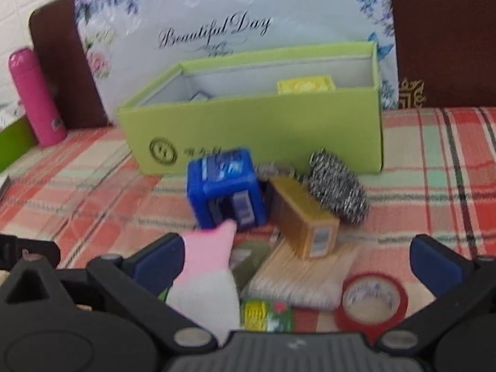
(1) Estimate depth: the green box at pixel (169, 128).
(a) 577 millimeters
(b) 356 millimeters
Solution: b
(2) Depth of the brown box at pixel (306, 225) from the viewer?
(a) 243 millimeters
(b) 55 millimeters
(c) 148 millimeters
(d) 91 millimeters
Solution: a
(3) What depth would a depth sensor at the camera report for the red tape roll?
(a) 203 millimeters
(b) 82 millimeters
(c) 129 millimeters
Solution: a
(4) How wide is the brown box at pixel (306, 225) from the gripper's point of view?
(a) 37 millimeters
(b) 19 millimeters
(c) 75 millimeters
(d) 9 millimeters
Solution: a
